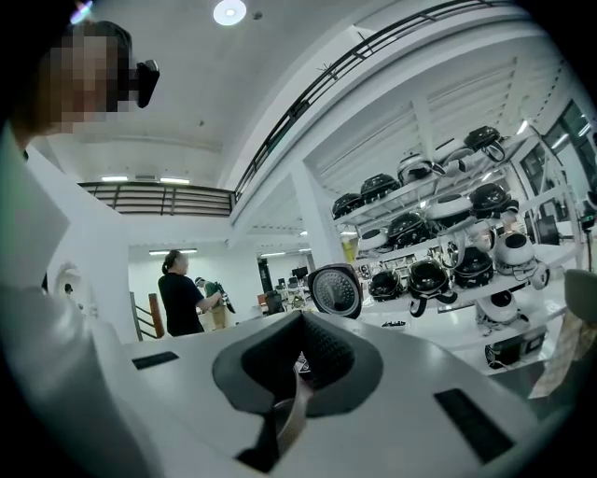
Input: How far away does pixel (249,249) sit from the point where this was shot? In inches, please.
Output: approximately 189.9 in
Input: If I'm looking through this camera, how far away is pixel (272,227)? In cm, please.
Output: approximately 405.3 cm
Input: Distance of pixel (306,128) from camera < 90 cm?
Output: no
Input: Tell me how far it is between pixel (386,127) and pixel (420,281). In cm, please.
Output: approximately 185.6 cm
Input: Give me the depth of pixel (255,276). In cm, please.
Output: approximately 466.0 cm
